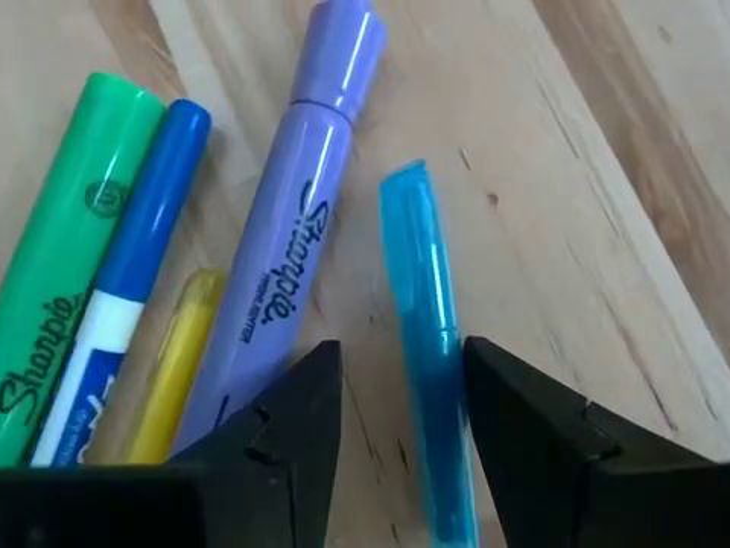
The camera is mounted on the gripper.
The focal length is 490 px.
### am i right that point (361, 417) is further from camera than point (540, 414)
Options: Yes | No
Yes

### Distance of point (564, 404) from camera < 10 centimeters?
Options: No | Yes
Yes

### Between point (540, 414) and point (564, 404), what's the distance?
0.6 centimeters

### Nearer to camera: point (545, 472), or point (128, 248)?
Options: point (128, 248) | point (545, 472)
point (545, 472)

